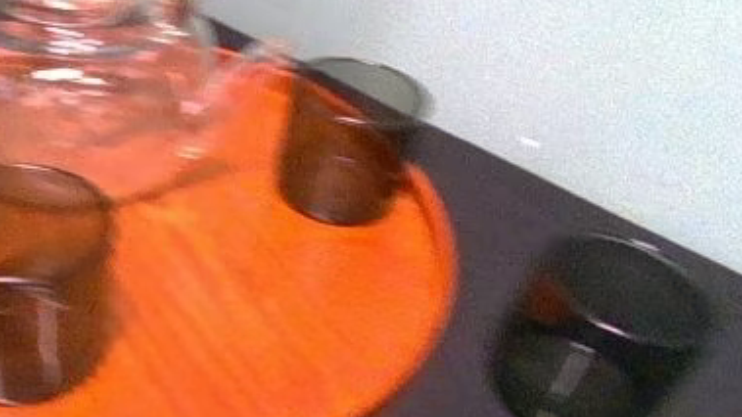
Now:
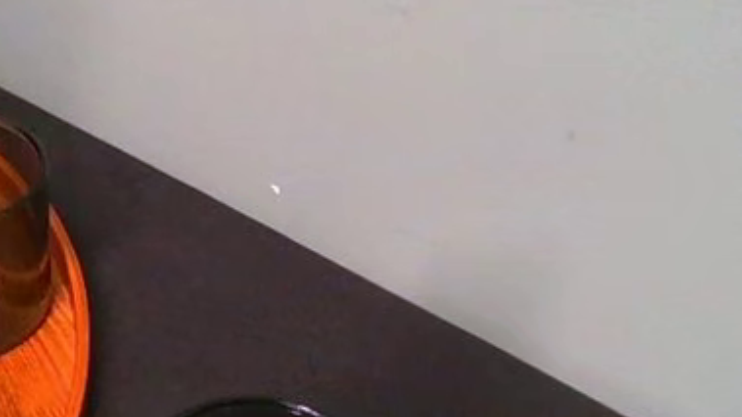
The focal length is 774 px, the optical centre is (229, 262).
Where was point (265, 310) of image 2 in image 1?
[532, 219]
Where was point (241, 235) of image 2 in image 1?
[502, 173]
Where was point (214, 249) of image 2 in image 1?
[485, 179]
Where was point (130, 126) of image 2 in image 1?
hidden
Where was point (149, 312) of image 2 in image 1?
[452, 213]
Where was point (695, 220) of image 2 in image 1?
out of view
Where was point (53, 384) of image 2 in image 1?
[408, 245]
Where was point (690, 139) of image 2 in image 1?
out of view
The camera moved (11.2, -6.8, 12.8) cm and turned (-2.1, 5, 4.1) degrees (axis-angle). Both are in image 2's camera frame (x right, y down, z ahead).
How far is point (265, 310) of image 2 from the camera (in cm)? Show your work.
Same point in image 1: (532, 219)
Lens distortion: small
Corrected for the turn = (532, 219) rotated by (2.1, -5, -4.1) degrees = (453, 174)
Disparity in x = 453 - 265 = 188 px
Pixels from centre = 453 - 229 = 224 px
Depth = (focal length * move right - pixels from centre * move ahead) / disparity = (774 * 11.2 - 224 * 12.8) / 188 = (8668.8 - 2867.2) / 188 = 5801.6 / 188 = 30.9 cm
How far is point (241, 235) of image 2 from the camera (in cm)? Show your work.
Same point in image 1: (502, 173)
Lens distortion: small
Corrected for the turn = (502, 173) rotated by (2.1, -5, -4.1) degrees = (422, 130)
Disparity in x = 422 - 241 = 181 px
Pixels from centre = 422 - 229 = 193 px
Depth = (focal length * move right - pixels from centre * move ahead) / disparity = (774 * 11.2 - 193 * 12.8) / 181 = (8668.8 - 2470.4) / 181 = 6198.4 / 181 = 34.2 cm
